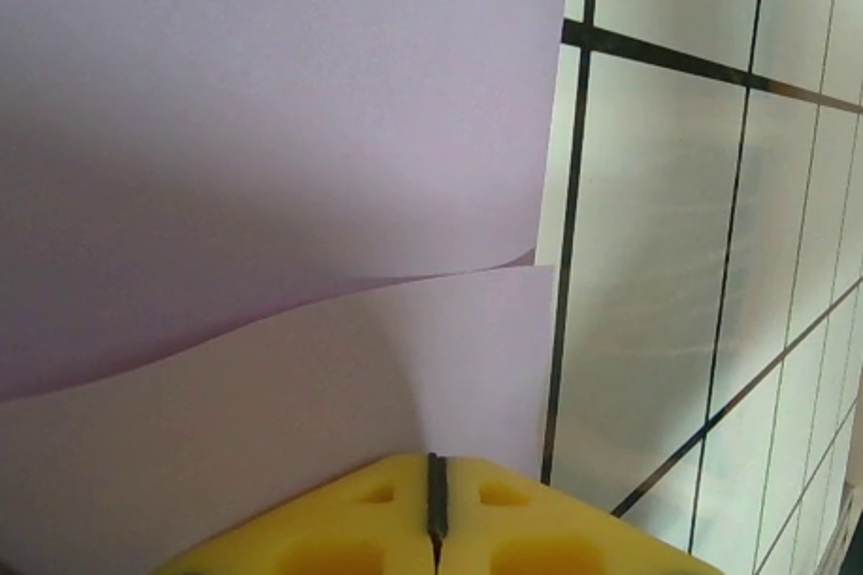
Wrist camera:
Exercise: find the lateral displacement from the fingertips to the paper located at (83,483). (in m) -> 0.030 to the left
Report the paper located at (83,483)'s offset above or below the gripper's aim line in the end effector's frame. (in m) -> 0.026 up
